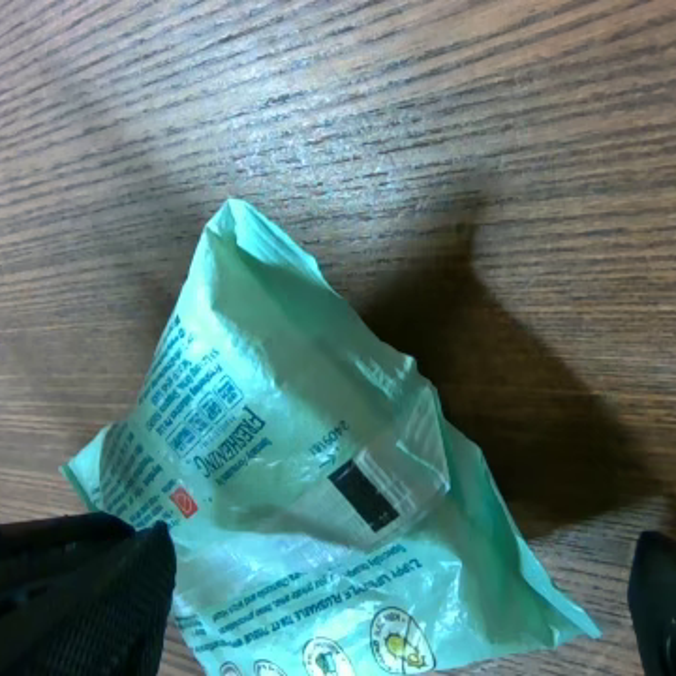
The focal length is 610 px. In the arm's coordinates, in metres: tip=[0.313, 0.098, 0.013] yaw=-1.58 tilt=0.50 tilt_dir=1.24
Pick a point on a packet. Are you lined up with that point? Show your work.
Packet: at (359, 569)
Spot straight below the gripper: (400, 559)
Error right in the picture ≈ -0.005 m
Error up in the picture ≈ -0.002 m
Picture right, in the arm's axes = (cos(yaw), sin(yaw)) = (cos(-1.58), sin(-1.58)) = (-0.009, -1.000)
Picture up, in the arm's axes = (-sin(yaw), cos(yaw)) = (1.000, -0.009)
Move = error right · picture right + error up · picture up = -0.005 · (-0.009, -1.000) + (-0.002) · (1.000, -0.009) = (-0.002, 0.005) m
New position = tip + move = (0.313, 0.098) + (-0.002, 0.005) = (0.311, 0.103) m
Length of the move = √((-0.002)² + 0.005²) = 0.005 m
Lined up (within 0.02 m)? 0.005 < 0.02, so yes
